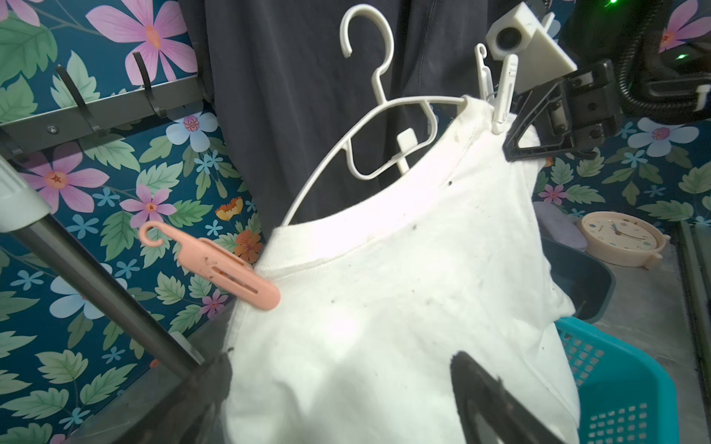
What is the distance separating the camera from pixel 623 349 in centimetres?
29.9

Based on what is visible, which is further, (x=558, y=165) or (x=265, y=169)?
(x=558, y=165)

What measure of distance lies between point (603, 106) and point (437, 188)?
18.1cm

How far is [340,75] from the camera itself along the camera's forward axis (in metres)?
0.339

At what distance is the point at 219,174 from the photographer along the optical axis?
488 mm

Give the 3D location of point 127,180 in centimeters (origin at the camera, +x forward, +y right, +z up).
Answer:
(38.5, -33.6, 6.4)

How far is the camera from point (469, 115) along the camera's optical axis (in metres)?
0.218

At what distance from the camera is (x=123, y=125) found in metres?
0.362

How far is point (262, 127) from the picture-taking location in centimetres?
36.1

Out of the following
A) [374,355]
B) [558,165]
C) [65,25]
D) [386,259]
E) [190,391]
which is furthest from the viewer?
[558,165]

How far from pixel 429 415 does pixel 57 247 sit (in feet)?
0.887

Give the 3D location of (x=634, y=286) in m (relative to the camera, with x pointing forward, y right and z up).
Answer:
(0.465, 0.548, -0.111)

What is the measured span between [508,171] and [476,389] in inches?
8.61

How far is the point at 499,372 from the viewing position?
0.190 meters

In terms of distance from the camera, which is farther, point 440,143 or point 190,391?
point 440,143

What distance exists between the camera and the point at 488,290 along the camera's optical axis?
9.10 inches

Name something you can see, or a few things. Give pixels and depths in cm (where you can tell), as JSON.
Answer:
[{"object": "white hanger", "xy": [382, 108]}, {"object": "pink pin", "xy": [226, 272]}, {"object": "white pin", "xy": [502, 96], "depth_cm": 22.6}]

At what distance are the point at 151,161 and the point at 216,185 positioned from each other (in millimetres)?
110
